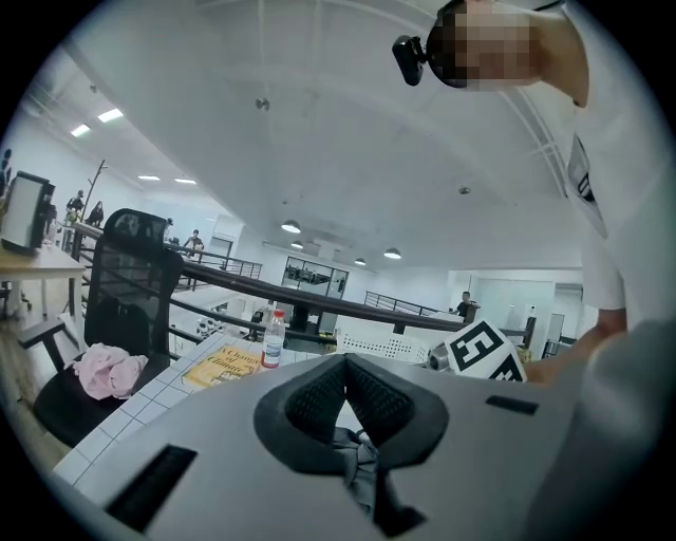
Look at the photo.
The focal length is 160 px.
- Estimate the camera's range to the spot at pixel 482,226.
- 288.6 cm
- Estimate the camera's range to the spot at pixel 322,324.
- 779.8 cm
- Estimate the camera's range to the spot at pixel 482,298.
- 394.2 cm
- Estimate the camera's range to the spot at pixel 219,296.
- 345.1 cm
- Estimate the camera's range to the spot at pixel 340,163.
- 302.9 cm
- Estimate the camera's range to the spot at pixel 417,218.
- 425.7 cm
